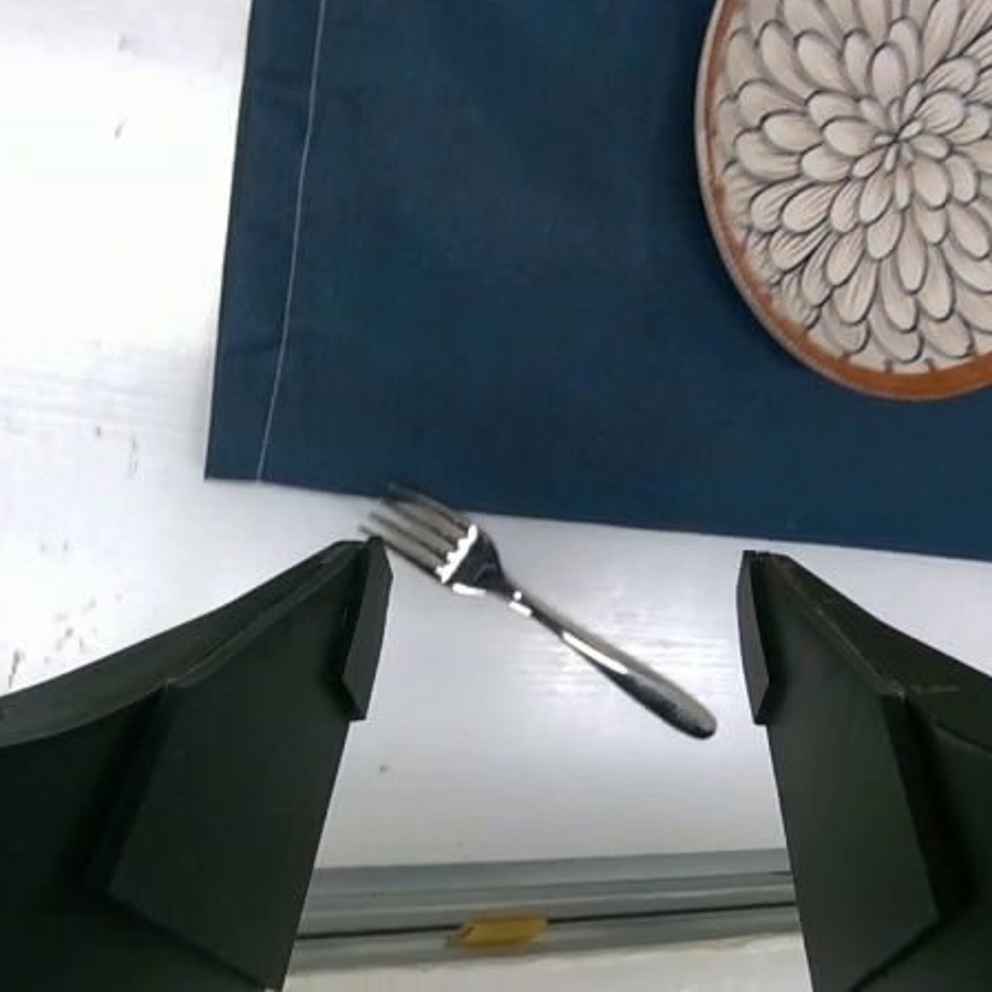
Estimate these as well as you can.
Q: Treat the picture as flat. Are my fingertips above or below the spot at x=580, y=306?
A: below
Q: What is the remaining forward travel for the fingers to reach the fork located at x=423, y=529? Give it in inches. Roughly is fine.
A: 4
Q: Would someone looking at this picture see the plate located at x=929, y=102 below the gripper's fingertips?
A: no
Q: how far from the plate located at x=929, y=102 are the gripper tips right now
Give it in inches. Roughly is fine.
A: 12
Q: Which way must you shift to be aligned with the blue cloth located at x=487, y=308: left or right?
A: left
